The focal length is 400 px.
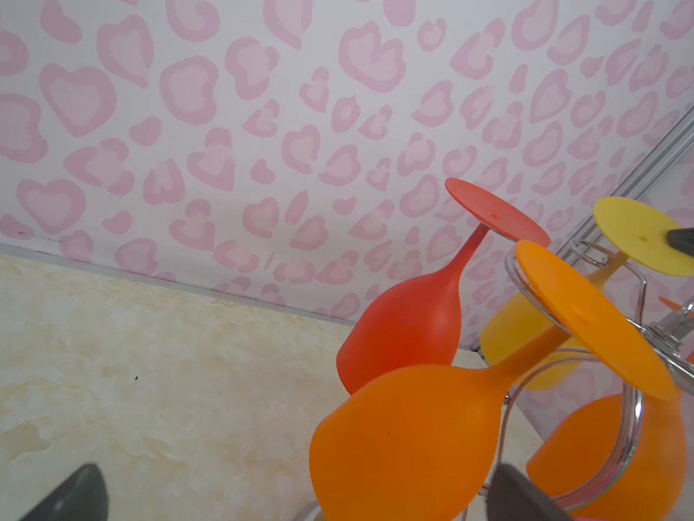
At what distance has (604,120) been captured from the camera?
28.84 inches

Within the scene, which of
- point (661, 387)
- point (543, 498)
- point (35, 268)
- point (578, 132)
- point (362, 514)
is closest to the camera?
point (543, 498)

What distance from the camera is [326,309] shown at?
737 mm

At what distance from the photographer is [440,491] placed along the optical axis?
206 millimetres

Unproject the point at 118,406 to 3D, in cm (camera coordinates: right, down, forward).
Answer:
(-22.9, 13.6, 36.7)

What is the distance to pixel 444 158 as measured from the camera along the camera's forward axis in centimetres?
64.9

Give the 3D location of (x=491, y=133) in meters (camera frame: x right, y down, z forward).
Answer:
(0.218, -0.185, 0.659)

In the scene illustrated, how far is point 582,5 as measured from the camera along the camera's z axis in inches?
23.54

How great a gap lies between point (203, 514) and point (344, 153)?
0.44 metres

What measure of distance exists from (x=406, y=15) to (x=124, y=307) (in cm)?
48.5

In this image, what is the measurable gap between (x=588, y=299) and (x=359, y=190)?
45.2 centimetres

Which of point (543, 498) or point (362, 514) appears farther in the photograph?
point (362, 514)

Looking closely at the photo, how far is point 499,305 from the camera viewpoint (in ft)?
3.09

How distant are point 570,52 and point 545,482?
0.58 metres

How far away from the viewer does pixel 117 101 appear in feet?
1.36

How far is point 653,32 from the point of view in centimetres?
66.8

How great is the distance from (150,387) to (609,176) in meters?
0.85

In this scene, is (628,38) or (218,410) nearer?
(218,410)

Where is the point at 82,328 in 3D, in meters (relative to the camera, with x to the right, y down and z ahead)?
(-0.295, 0.071, 0.402)

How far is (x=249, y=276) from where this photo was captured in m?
0.62

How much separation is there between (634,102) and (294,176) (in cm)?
59.0

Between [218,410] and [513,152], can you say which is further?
[513,152]

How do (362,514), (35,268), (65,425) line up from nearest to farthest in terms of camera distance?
(362,514) → (65,425) → (35,268)
